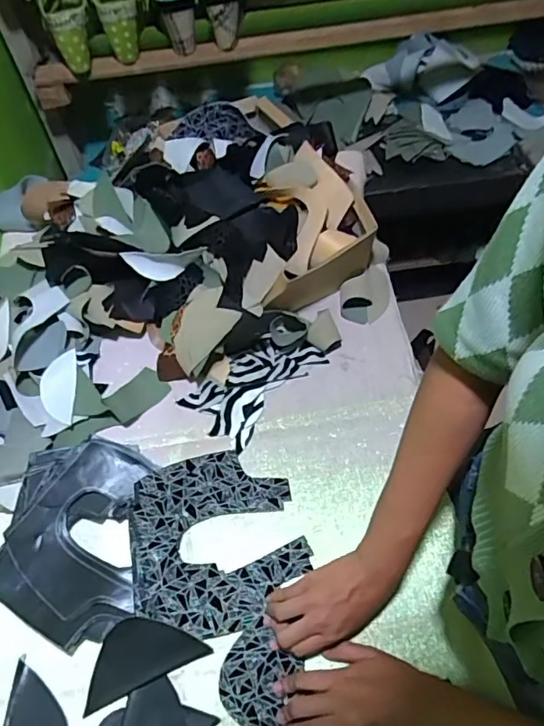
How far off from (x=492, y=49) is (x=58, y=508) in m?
1.486

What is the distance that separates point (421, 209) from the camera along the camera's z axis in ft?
3.836

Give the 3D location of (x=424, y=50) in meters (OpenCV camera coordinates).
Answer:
(0.340, -0.694, 1.207)

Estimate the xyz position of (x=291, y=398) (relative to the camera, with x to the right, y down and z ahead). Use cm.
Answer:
(2.6, 4.8, 70.4)

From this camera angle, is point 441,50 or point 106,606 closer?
point 106,606

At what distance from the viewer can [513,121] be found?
1184 mm

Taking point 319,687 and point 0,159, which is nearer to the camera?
point 319,687

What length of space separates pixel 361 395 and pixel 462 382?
0.280 metres

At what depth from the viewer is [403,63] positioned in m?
1.225

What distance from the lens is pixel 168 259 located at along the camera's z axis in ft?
2.297

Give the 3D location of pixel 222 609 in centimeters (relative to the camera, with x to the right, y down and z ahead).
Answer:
(-5.4, 27.0, 55.7)

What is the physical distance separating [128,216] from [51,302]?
0.172m

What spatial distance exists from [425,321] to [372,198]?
0.715 meters

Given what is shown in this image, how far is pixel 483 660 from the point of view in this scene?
0.523 meters

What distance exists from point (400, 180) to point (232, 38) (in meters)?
0.421

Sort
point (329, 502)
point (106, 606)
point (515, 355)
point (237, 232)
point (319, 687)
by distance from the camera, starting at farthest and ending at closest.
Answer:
point (237, 232)
point (329, 502)
point (106, 606)
point (319, 687)
point (515, 355)

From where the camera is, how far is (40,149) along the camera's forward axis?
1.251 m

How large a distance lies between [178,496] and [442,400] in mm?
335

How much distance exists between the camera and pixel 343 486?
64.2 centimetres

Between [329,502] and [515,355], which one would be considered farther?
[329,502]

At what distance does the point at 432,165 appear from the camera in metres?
1.130

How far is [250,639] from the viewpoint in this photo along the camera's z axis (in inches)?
21.46

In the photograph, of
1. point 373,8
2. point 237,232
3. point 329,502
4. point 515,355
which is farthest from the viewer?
point 373,8
